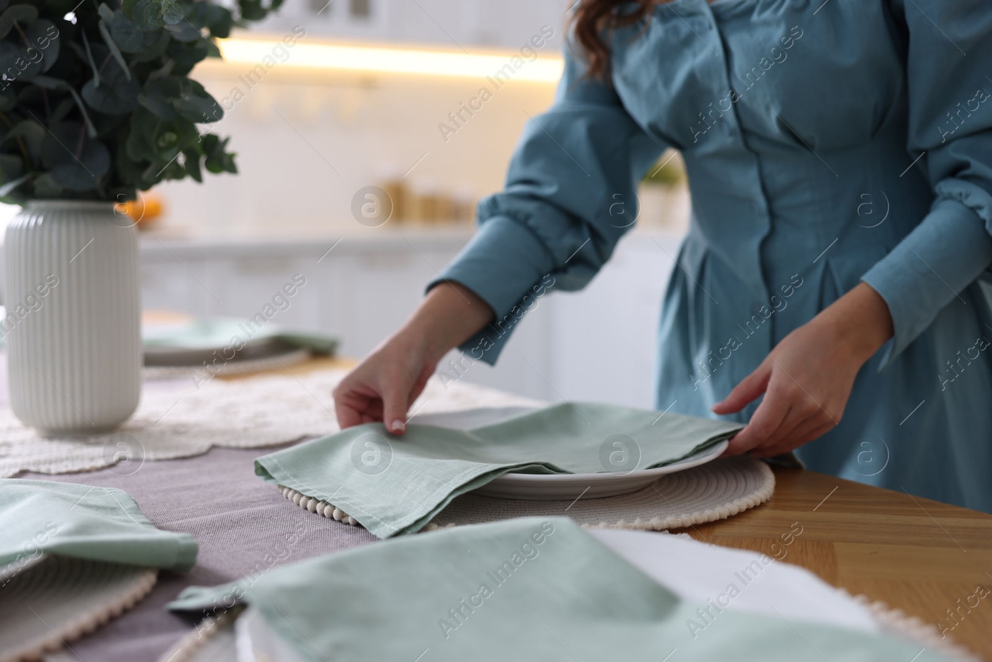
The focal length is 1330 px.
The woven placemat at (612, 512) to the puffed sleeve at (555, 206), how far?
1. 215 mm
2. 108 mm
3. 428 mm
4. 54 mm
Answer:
3.
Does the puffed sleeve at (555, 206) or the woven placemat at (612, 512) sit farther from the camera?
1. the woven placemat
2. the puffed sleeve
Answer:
2.
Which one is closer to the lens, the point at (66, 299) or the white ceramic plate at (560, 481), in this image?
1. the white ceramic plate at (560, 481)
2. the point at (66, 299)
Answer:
1.
